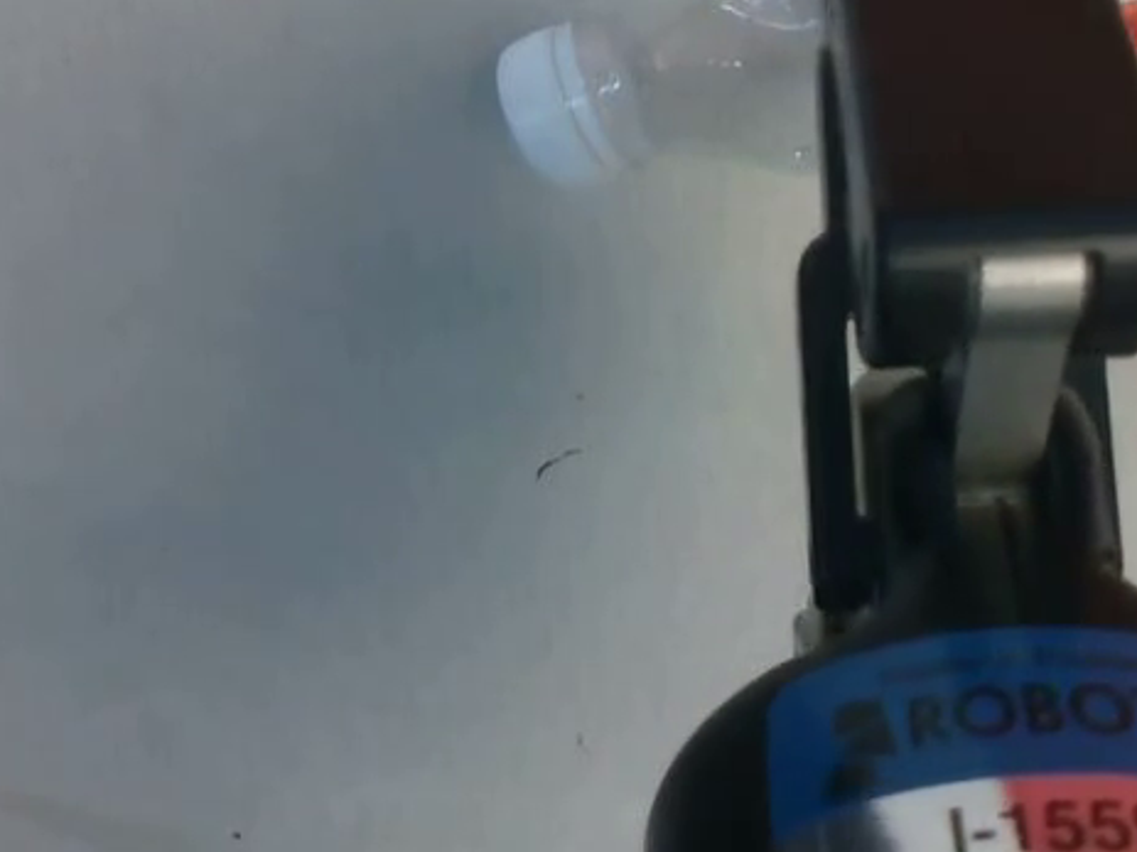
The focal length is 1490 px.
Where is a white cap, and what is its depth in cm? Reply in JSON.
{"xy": [548, 99], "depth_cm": 29.1}
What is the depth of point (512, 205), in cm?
35.5
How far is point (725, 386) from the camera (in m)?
0.394
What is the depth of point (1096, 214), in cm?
12.5
